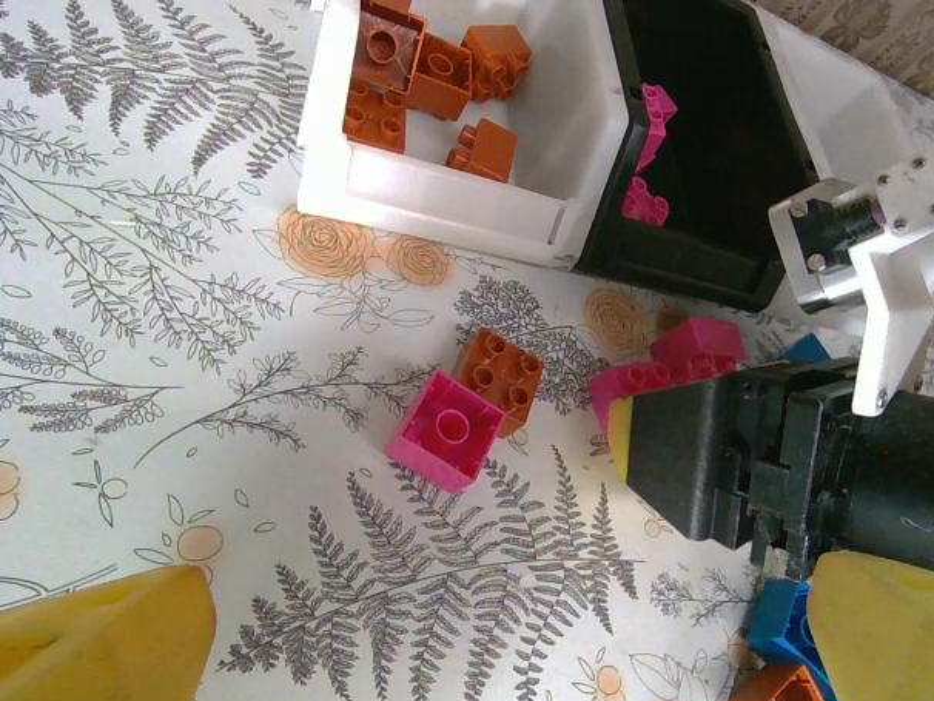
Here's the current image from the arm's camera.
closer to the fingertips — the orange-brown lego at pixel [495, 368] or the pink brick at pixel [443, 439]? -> pink brick
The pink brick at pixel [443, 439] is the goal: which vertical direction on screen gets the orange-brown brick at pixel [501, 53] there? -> down
